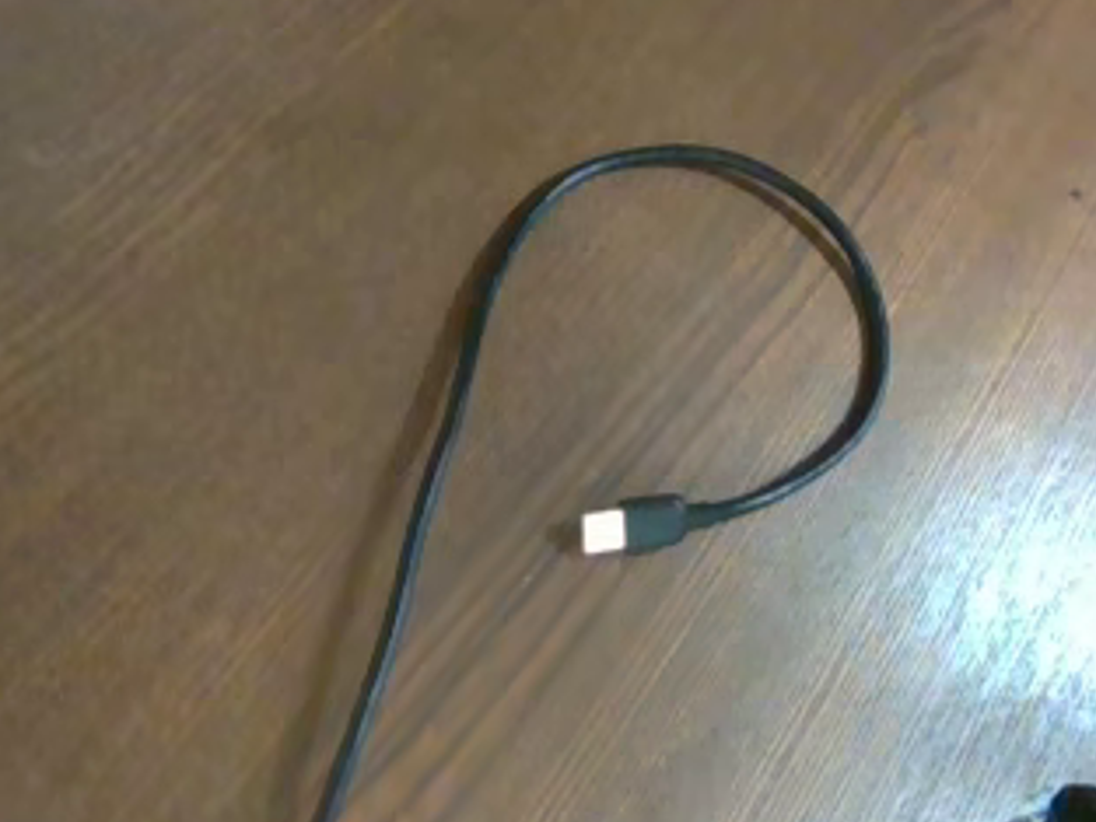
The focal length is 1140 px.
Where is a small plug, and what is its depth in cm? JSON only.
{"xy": [642, 522], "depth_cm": 34.2}
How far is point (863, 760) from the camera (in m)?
0.335
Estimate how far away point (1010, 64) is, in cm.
47.0
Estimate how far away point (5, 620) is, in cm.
29.8
